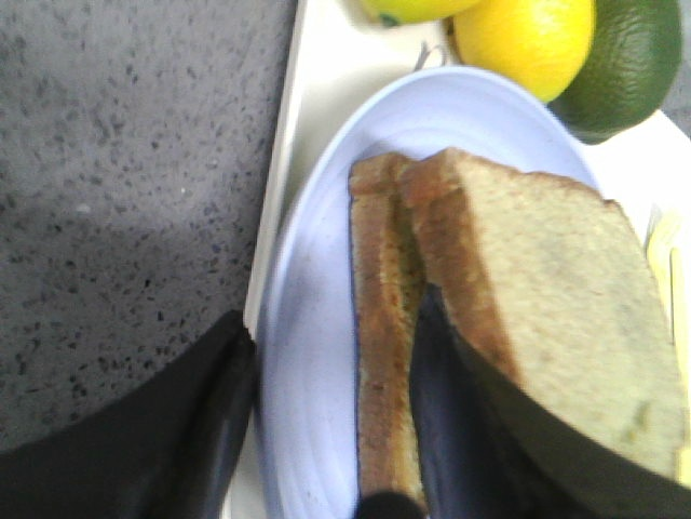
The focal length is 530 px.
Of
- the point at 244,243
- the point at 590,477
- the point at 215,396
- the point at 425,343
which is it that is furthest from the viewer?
the point at 244,243

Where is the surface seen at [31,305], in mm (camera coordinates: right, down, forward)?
(-78, 17, 133)

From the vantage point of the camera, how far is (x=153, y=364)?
151 mm

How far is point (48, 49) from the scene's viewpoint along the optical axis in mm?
140

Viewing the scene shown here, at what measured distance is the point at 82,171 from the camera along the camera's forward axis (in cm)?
14.4

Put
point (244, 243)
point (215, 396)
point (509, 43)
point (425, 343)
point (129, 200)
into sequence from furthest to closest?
point (509, 43) > point (244, 243) > point (129, 200) > point (425, 343) > point (215, 396)

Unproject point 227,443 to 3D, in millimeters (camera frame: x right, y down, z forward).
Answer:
(-22, 39, 99)

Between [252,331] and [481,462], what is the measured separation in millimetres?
93

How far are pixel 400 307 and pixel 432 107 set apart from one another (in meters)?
0.084

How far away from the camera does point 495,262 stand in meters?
0.148

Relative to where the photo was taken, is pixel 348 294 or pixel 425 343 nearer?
pixel 425 343

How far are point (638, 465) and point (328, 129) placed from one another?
0.155 m

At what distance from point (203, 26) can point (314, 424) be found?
13.0 cm

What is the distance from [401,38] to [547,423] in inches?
7.40

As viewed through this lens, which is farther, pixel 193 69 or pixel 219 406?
pixel 193 69

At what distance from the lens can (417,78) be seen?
0.188 meters

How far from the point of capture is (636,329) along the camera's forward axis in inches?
8.25

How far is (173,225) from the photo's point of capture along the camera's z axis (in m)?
0.159

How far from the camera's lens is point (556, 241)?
18.0cm

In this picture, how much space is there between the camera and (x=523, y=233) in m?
0.164

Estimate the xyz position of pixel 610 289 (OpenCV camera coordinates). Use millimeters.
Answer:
(100, 20, 202)

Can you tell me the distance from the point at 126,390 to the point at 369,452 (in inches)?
2.96
